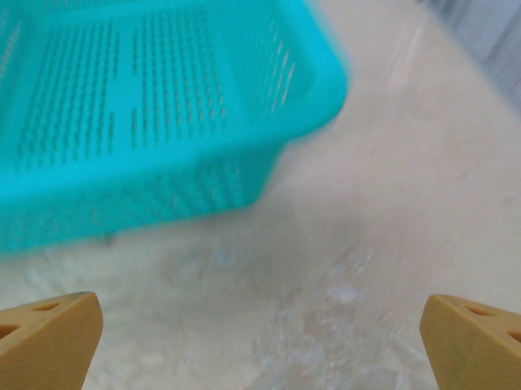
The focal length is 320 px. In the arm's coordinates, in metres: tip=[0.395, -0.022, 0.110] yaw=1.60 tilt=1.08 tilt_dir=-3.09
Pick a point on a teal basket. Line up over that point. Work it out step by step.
Teal basket: pixel (151, 111)
Spot straight below the gripper: (269, 356)
Error right in the image ≈ -0.095 m
Error up in the image ≈ 0.181 m
Image right, in the arm's axes = (cos(yaw), sin(yaw)) = (cos(1.60), sin(1.60)) = (-0.029, 1.000)
Image up, in the arm's axes = (-sin(yaw), cos(yaw)) = (-1.000, -0.029)
Move = error right × image right + error up × image up = -0.095 × (-0.029, 1.000) + 0.181 × (-1.000, -0.029) = (-0.178, -0.100) m
Target = tip + move = (0.395, -0.022) + (-0.178, -0.100) = (0.217, -0.122) m
Length of the move = √((-0.178)² + (-0.100)²) = 0.204 m
Lined up to begin with (within 0.02 m)? 0.204 ≥ 0.02, so no
